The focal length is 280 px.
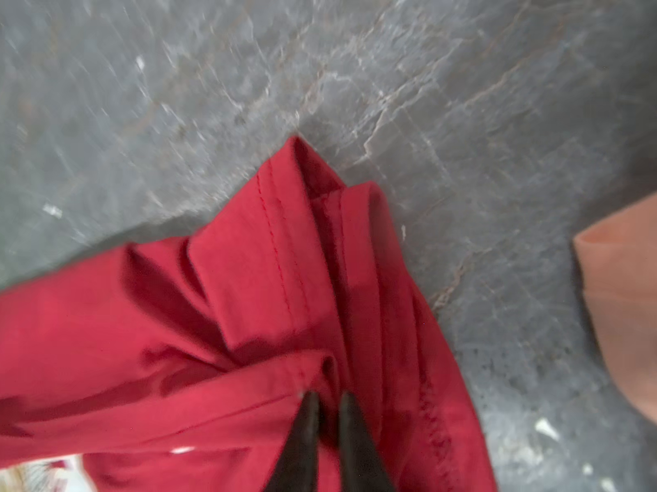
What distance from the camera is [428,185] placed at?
114mm

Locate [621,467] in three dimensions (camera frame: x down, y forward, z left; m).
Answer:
(0.072, 0.095, -0.101)

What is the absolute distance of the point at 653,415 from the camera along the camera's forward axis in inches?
3.29

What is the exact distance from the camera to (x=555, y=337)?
10.1 cm

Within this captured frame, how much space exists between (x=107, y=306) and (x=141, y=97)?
11.2 cm

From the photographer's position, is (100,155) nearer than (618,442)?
No

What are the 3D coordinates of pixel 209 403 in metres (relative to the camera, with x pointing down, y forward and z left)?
(0.068, 0.127, 0.054)

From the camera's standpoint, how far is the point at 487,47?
4.25 inches

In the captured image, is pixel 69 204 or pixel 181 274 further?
pixel 69 204

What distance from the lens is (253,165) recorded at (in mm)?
138

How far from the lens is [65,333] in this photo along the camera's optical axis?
0.495 feet

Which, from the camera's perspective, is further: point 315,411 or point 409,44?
point 409,44

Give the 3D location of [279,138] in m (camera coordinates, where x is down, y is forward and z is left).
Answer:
(-0.049, 0.134, 0.024)

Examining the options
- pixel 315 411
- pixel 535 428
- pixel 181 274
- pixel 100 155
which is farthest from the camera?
pixel 100 155

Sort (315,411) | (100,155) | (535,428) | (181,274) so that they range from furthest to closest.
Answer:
1. (100,155)
2. (181,274)
3. (535,428)
4. (315,411)

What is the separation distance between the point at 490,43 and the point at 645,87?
52 millimetres

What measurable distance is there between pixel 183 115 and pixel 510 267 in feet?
0.569

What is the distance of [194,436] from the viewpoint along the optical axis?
0.131 meters

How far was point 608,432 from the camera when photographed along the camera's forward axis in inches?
3.77

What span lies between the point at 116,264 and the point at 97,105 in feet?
0.335

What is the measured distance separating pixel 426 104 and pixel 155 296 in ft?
0.497

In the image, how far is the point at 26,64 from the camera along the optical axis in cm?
19.2

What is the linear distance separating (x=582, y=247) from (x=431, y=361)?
6.5cm
